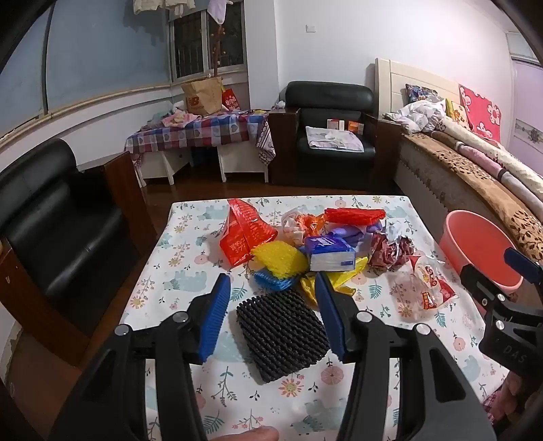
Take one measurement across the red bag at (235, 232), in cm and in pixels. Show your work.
Real size ≈ 7.2 cm
Opposite edges: (220, 245), (258, 214)
Size in pixels = sqrt((258 - 220)^2 + (245 - 214)^2) = 49 px
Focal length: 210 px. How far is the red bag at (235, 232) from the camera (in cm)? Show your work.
Distance = focal length * real size / size in pixels = 210 * 7.2 / 49 = 30.9 cm
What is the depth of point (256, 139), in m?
1.348
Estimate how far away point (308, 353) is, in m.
0.170
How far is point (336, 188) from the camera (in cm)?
142.4
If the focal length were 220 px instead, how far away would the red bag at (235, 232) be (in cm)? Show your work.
Distance = focal length * real size / size in pixels = 220 * 7.2 / 49 = 32.3 cm
